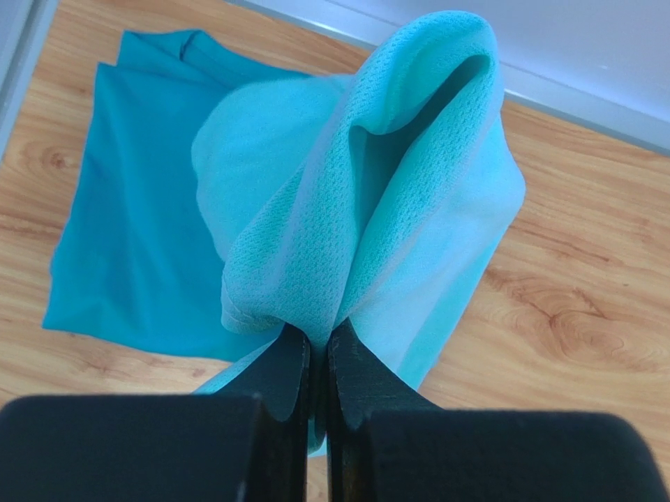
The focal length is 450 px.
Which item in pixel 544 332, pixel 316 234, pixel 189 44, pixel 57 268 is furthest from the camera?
pixel 544 332

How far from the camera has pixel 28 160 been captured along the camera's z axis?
0.312m

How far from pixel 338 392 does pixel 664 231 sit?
38.8 centimetres

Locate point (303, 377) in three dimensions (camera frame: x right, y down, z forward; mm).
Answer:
(-6, 25, 88)

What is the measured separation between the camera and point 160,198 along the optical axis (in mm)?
303

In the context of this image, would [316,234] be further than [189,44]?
No

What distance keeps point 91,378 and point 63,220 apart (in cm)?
11.2

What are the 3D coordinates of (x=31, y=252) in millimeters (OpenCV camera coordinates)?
(-213, 1, 309)

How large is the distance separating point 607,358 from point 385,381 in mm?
340

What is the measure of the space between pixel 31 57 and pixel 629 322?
49.6 cm

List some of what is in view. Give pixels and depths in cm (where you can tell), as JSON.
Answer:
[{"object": "mint-aqua t-shirt", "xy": [374, 209]}, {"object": "plain darker teal t-shirt", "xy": [132, 219], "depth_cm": 30.0}]

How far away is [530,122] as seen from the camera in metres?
0.354

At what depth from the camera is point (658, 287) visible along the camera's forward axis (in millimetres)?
359

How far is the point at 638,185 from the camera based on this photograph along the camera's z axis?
36.2cm

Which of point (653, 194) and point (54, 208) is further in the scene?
point (653, 194)

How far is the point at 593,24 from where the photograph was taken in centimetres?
29.9

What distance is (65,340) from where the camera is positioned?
0.309m

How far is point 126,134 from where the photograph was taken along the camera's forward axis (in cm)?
30.4
